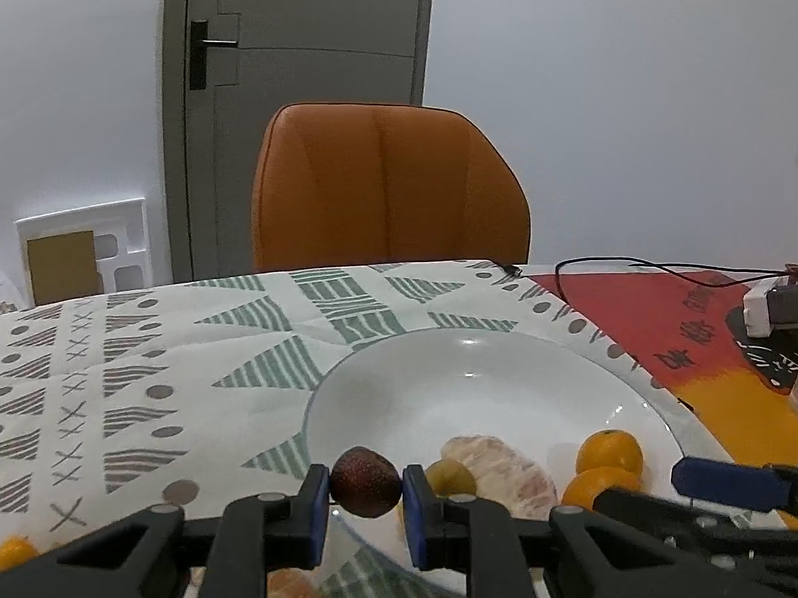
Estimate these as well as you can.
Would moving the brown-green fruit at [447, 477] a bit to the left, as the camera sees it, bring it sideways closer to the small orange fruit at [612, 448]?
no
Is the sign of range_to(the small dark reddish-brown fruit at [364, 480]) minus range_to(the brown-green fruit at [447, 477]) positive or negative?
negative
If you cut the photo vertically between the small orange fruit at [612, 448] and the brown-green fruit at [447, 477], would the brown-green fruit at [447, 477] be on the right-hand piece?
no
Would the small orange fruit at [612, 448] lead if the small orange fruit at [612, 448] and the small dark reddish-brown fruit at [364, 480] got reeled in toward the camera together?
no
